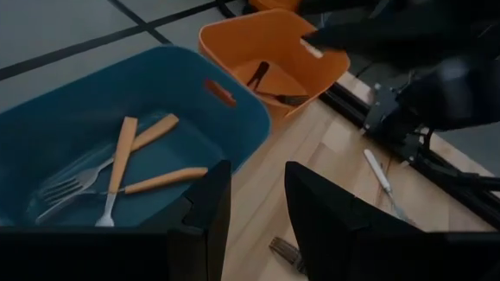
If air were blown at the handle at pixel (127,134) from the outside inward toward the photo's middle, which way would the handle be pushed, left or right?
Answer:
right
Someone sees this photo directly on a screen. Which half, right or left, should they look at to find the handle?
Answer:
left
